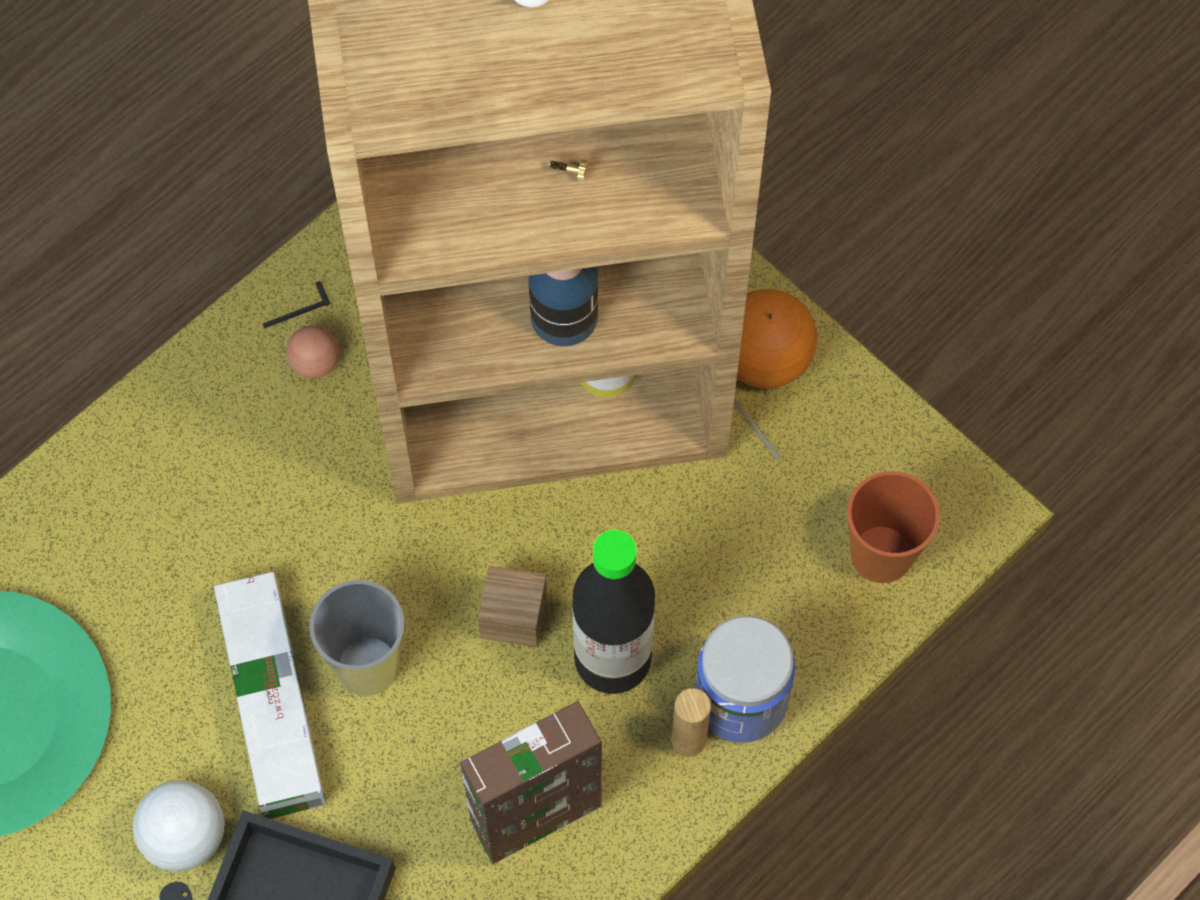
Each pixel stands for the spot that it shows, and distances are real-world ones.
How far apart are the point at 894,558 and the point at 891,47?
1.25 meters

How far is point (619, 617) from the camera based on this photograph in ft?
5.86

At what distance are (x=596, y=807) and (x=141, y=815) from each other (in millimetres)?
337

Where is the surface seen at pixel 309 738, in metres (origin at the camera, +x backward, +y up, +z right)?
(-1.875, -0.216, -0.217)

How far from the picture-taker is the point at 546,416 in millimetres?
2003

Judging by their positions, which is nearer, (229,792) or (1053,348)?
(229,792)

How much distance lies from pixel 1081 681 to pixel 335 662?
3.633 feet

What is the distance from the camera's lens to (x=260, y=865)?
187.2cm

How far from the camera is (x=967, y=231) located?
9.508 ft

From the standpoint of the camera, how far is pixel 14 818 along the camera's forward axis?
187.6 centimetres

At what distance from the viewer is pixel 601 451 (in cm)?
199.1

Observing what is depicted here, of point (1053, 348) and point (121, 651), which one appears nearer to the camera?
point (121, 651)

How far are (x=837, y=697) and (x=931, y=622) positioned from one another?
9.7cm

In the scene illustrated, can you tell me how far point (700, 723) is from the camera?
1833mm

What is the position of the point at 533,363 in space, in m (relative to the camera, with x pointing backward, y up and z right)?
(-1.823, 0.063, -0.048)

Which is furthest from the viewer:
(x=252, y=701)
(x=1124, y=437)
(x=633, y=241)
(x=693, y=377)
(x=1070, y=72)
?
(x=1070, y=72)

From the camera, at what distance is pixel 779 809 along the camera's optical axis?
2.63 m
